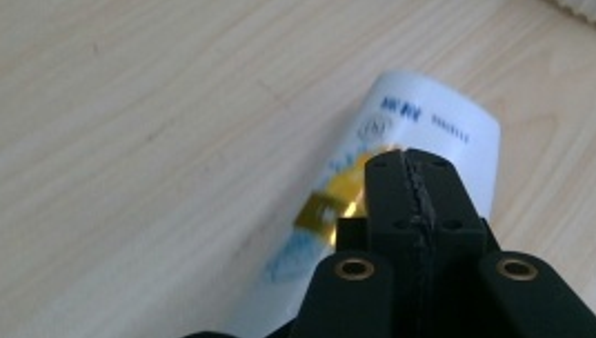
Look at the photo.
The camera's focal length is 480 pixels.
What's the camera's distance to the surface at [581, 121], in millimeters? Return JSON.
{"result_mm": 192}
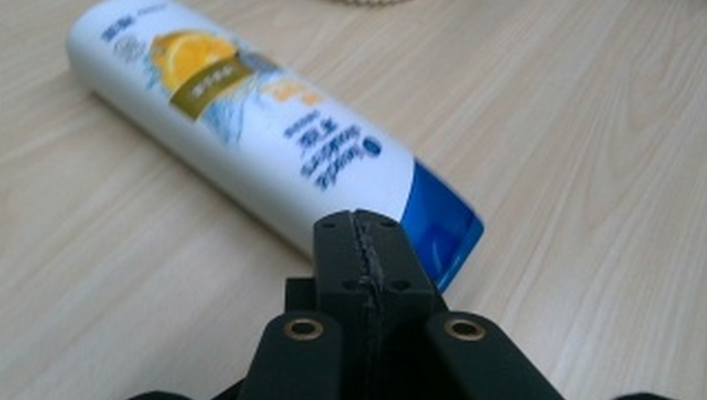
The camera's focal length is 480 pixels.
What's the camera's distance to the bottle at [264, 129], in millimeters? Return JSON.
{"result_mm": 163}
